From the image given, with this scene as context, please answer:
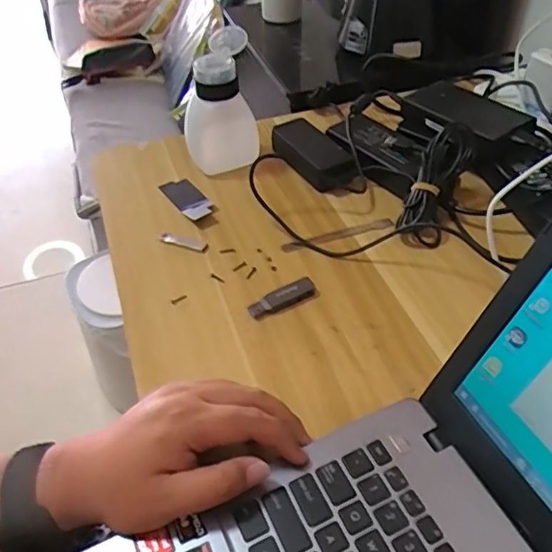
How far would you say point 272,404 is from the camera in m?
0.361

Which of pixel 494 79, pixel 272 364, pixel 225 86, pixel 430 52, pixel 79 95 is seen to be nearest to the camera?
pixel 272 364

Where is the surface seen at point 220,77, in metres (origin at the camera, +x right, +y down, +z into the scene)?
(-0.054, -0.192, 0.533)

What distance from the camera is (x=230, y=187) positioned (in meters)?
0.607

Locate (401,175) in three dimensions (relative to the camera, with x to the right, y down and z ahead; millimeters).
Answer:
(125, -101, 553)

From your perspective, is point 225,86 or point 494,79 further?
point 494,79

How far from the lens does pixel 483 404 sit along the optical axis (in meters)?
0.354

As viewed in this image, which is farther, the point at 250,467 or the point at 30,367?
the point at 30,367

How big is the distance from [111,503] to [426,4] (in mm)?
696

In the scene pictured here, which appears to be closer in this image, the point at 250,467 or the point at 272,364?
the point at 250,467

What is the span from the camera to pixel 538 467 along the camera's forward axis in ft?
1.065

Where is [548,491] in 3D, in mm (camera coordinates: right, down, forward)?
(157, 124, 319)

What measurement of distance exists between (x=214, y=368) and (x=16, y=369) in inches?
47.66

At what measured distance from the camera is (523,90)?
61.4cm

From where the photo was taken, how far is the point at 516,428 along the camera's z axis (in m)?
0.336

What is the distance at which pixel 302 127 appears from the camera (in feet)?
2.083

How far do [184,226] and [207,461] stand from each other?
0.901ft

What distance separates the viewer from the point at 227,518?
336 millimetres

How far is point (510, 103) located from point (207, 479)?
0.541m

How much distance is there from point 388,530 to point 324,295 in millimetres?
207

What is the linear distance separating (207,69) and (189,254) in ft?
0.631

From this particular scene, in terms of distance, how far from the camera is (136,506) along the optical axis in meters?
0.324

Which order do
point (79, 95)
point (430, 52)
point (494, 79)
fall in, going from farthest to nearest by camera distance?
point (79, 95) → point (430, 52) → point (494, 79)
